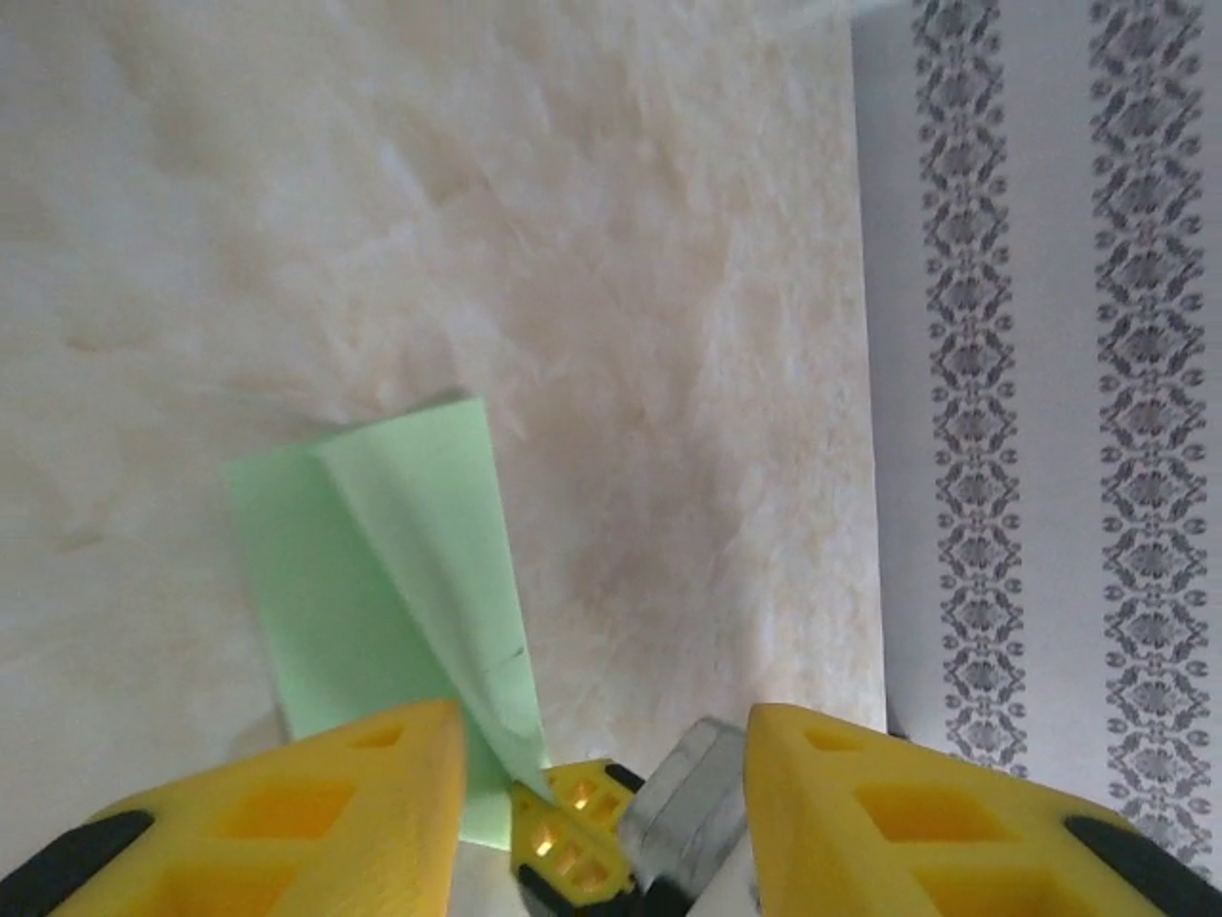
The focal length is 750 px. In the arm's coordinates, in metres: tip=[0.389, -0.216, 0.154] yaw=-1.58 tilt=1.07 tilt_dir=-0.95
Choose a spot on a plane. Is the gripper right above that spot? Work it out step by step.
Plane: pixel (382, 574)
Going straight down, the gripper lands at: (103, 640)
Offset right in the picture: about 0.079 m
Offset up in the picture: about 0.012 m
Picture right, in the arm's axes = (cos(yaw), sin(yaw)) = (cos(-1.58), sin(-1.58)) = (-0.009, -1.000)
Picture up, in the arm's axes = (-sin(yaw), cos(yaw)) = (1.000, -0.009)
Move = offset right * picture right + offset up * picture up = 0.079 * (-0.009, -1.000) + 0.012 * (1.000, -0.009) = (0.011, -0.079) m
Goal = tip + move = (0.389, -0.216) + (0.011, -0.079) = (0.400, -0.295) m
Distance to move = sqrt(0.011^2 + (-0.079)^2) = 0.080 m
Lined up (within 0.02 m)? 0.080 >= 0.02, so no
